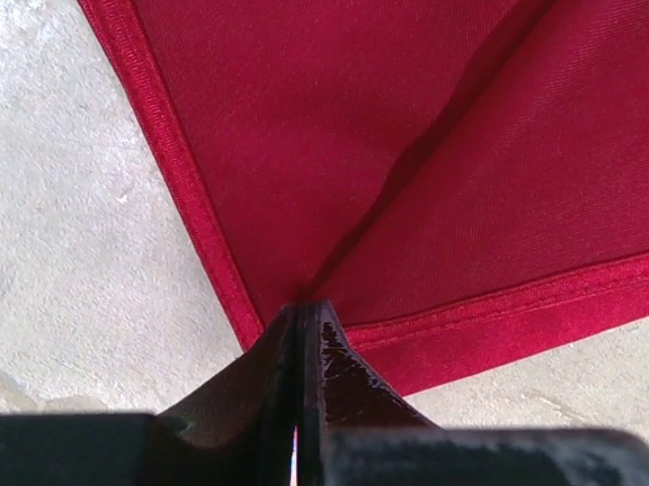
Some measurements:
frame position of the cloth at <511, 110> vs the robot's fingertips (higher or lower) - Higher
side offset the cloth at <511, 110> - Right 5.1 centimetres
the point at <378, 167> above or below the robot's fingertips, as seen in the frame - Above
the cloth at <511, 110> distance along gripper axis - 3.1 centimetres
